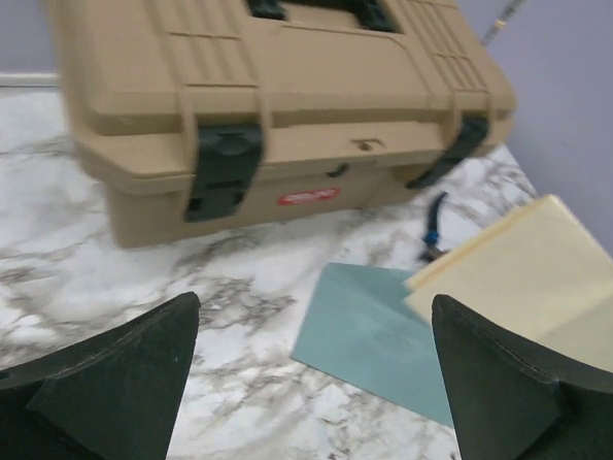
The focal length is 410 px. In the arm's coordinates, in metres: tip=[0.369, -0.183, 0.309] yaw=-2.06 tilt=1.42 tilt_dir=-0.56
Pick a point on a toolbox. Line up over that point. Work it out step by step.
Toolbox: pixel (223, 113)
Spot straight below the gripper: (206, 415)
Error right in the picture: about -0.042 m (measured in the arm's xy plane; from this camera angle, the point appears right of the landing spot)
Error up in the picture: about 0.166 m
Picture right, in the arm's axes = (cos(yaw), sin(yaw)) = (cos(-2.06), sin(-2.06)) = (-0.470, -0.883)
Picture up, in the arm's axes = (-sin(yaw), cos(yaw)) = (0.883, -0.470)
Move = error right * picture right + error up * picture up = -0.042 * (-0.470, -0.883) + 0.166 * (0.883, -0.470) = (0.166, -0.041) m
Target = tip + move = (0.369, -0.183) + (0.166, -0.041) = (0.535, -0.224) m
Length of the move = sqrt(0.166^2 + (-0.041)^2) = 0.171 m
Lined up before moving (within 0.02 m)? 0.171 >= 0.02, so no
